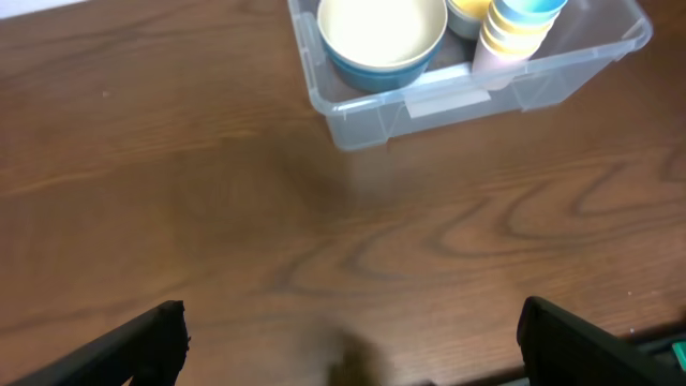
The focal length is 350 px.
Could you tell me how far to the left or right the blue bowl at pixel [375, 82] is from the fingers? Probably 3.9 centimetres right.
How much more must the gripper move forward for its fingers to be level with the blue bowl at pixel [375, 82]? 40.1 centimetres from the fingertips.
